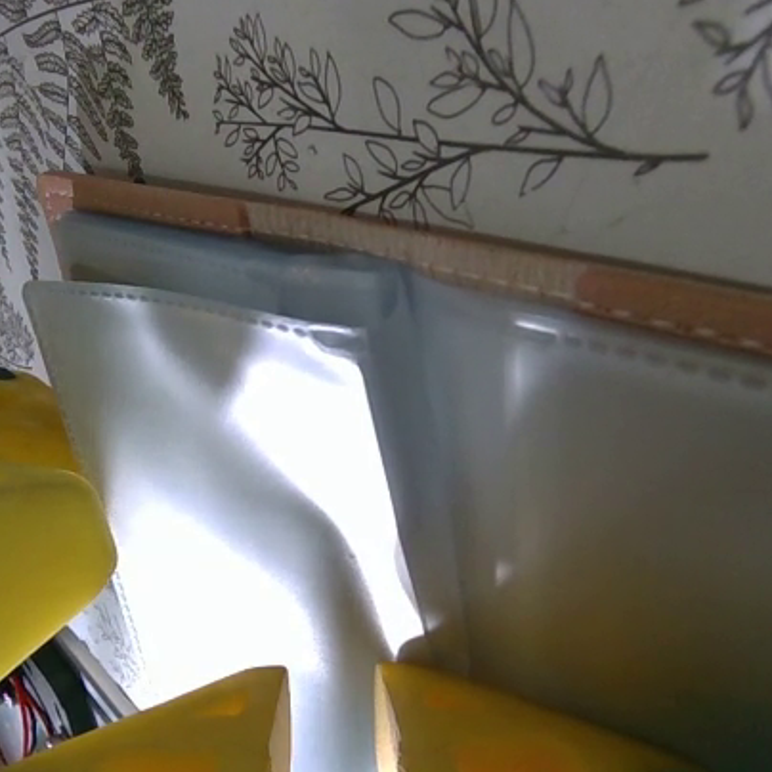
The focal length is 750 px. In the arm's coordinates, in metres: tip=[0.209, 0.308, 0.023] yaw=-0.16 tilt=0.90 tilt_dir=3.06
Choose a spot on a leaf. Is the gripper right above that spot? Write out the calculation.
Leaf: pixel (421, 25)
Where the gripper would land: (383, 668)
Gap right in the picture ~ -0.001 m
Gap up in the picture ~ 0.075 m
Picture right, in the arm's axes = (cos(yaw), sin(yaw)) = (cos(-0.16), sin(-0.16)) = (0.987, -0.159)
Picture up, in the arm's axes = (-sin(yaw), cos(yaw)) = (0.159, 0.987)
Move = gap right * picture right + gap up * picture up = -0.001 * (0.987, -0.159) + 0.075 * (0.159, 0.987) = (0.011, 0.074) m
Target = tip + move = (0.209, 0.308) + (0.011, 0.074) = (0.220, 0.382) m
Length of the move = sqrt(0.011**2 + 0.074**2) = 0.075 m
Lined up (within 0.02 m)? 0.075 >= 0.02, so no
